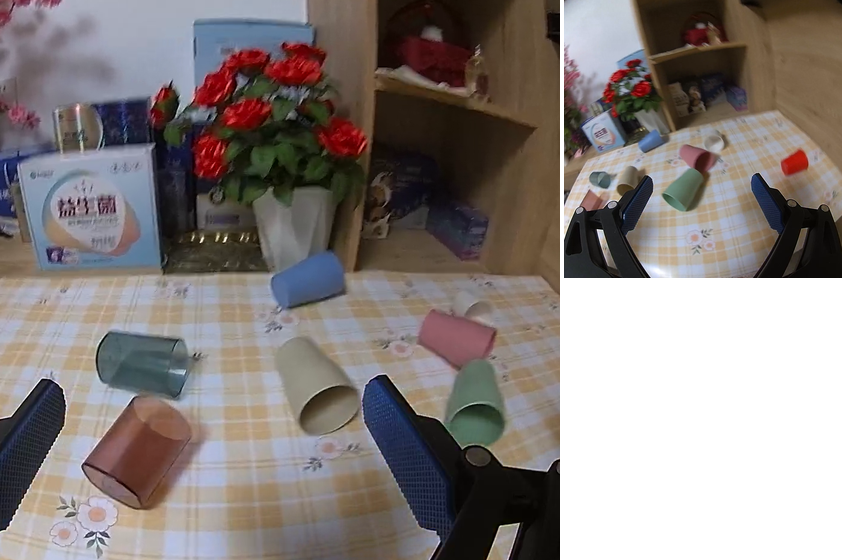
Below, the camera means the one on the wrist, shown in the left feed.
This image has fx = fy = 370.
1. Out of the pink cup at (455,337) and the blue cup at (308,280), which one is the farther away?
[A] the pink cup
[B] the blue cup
[B] the blue cup
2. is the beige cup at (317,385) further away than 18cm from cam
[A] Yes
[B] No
[A] Yes
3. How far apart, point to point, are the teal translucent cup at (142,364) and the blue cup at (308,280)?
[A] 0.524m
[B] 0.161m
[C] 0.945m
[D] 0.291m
[D] 0.291m
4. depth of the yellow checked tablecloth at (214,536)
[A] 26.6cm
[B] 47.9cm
[A] 26.6cm
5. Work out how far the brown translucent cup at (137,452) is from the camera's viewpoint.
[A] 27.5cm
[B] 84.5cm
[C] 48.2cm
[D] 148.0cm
[A] 27.5cm
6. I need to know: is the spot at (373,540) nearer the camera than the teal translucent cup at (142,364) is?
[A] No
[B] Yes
[B] Yes
